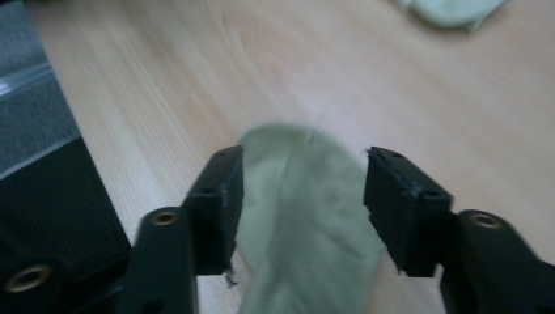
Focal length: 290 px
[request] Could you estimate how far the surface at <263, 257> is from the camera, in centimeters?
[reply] It's roughly 13cm from the lens.
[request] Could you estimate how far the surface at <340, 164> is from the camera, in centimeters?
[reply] It's roughly 16cm from the lens.
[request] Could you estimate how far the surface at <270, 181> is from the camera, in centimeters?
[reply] It's roughly 16cm from the lens.
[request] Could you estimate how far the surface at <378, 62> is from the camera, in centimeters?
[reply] It's roughly 19cm from the lens.
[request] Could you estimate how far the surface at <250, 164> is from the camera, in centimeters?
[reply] It's roughly 16cm from the lens.
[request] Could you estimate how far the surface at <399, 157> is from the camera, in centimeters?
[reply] It's roughly 9cm from the lens.
